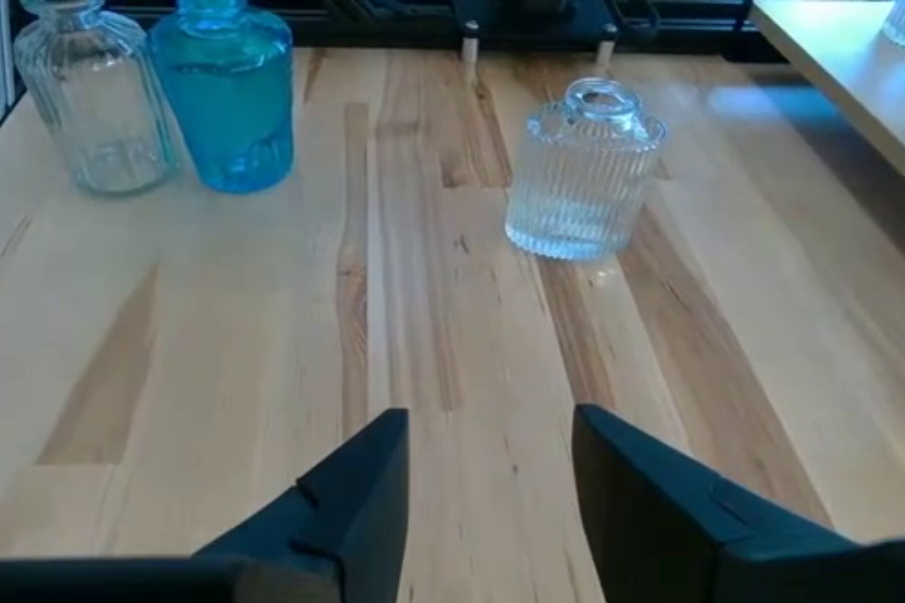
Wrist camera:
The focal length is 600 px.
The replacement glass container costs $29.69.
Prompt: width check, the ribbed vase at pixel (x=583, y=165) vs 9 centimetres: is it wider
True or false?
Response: False

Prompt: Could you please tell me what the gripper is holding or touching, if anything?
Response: The gripper isn't holding or touching anything.

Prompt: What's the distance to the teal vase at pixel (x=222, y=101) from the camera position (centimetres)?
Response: 29.3 centimetres

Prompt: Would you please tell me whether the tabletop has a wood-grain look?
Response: Yes, the tabletop has a wood-grain look.

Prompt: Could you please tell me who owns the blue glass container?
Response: Sorry, I can't tell from the photo.

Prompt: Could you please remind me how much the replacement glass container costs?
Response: The replacement glass container costs $29.69.

